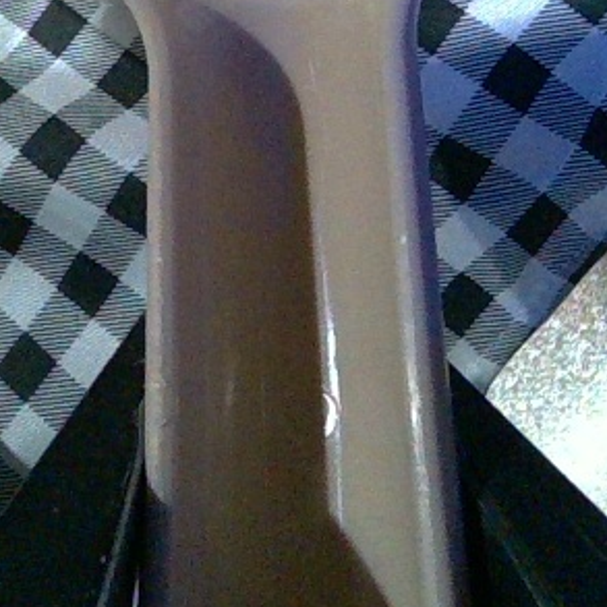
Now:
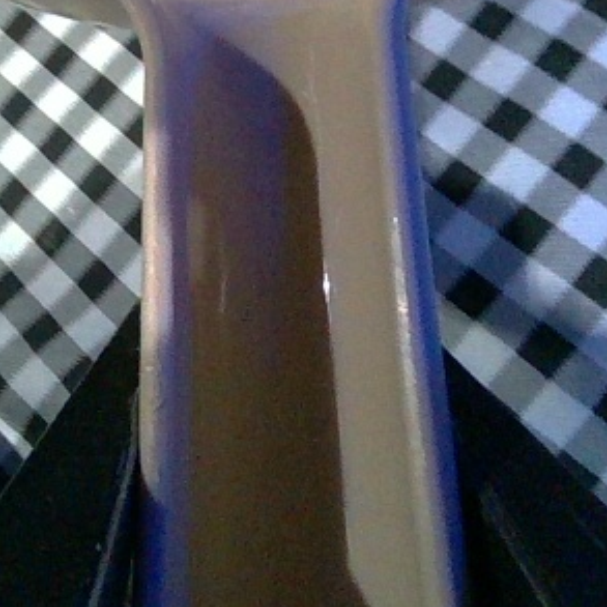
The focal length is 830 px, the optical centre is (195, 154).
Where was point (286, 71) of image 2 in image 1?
moved
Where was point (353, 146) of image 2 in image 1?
moved
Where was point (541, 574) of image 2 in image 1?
on the gripper
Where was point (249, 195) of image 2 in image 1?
moved
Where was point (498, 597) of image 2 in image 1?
on the gripper
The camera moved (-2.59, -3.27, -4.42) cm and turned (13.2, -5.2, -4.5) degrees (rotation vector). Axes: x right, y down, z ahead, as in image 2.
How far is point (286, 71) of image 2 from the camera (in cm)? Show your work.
Match in image 1: it moved, so can't triangulate
Depth ≈ 10.2 cm
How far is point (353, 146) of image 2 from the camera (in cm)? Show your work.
Match in image 1: it moved, so can't triangulate
Depth ≈ 8.9 cm
